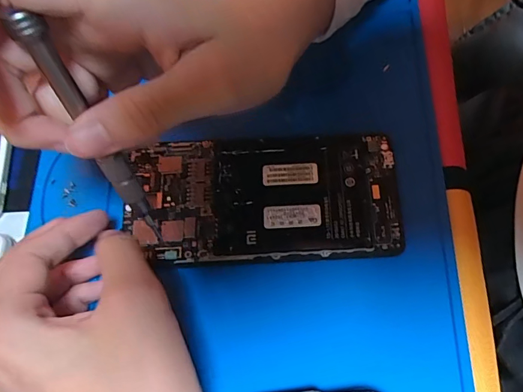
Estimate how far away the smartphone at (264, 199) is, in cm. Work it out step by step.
Opposite edges: (123, 209), (399, 198)
True size across the line of sight ≈ 14.9 cm
Size in pixels = √((399 - 123)² + (209 - 198)²) = 276 px
Focal length ≈ 400 px
Depth = focal length · true size / size in pixels = 400 · 14.9 / 276 = 21.6 cm
